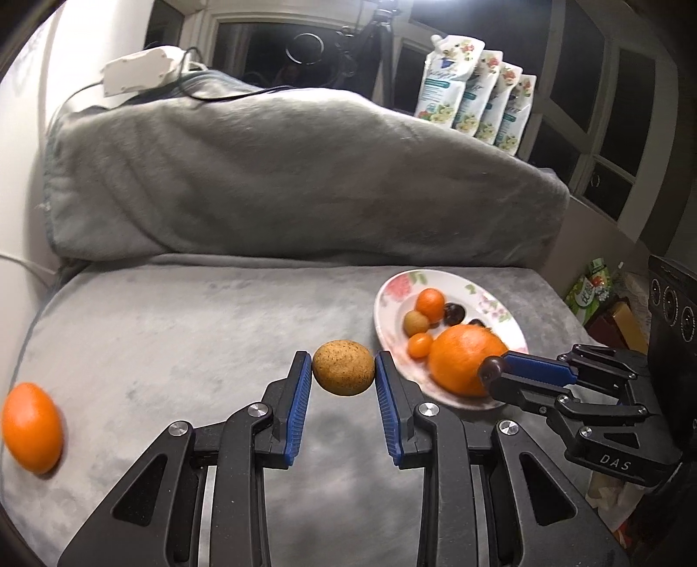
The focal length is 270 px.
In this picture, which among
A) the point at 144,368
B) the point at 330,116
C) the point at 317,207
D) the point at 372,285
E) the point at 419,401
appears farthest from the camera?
the point at 372,285

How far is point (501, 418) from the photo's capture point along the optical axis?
200mm

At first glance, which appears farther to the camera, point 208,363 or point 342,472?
point 208,363

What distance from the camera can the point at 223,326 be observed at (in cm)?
23.2

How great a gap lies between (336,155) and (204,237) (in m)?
0.177

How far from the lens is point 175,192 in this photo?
0.229 m

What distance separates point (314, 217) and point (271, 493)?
0.262 metres

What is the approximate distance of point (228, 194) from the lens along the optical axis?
0.245 metres

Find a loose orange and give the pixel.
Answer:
(31, 427)

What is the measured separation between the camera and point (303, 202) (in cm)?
27.0

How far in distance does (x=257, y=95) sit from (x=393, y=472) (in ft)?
1.143

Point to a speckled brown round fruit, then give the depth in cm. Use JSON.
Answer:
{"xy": [344, 368], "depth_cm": 11.0}

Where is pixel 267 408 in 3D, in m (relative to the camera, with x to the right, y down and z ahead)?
(-0.025, 0.039, 0.079)

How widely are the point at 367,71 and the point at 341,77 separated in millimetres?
40

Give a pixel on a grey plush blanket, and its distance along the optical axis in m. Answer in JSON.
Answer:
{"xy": [183, 349], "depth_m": 0.203}

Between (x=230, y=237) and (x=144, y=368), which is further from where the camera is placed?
(x=230, y=237)

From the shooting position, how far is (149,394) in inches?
6.39

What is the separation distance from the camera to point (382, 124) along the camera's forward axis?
9.39 inches

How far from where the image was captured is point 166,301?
0.775ft

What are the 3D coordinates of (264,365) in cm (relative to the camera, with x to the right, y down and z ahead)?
(-6.6, 6.3, 21.3)
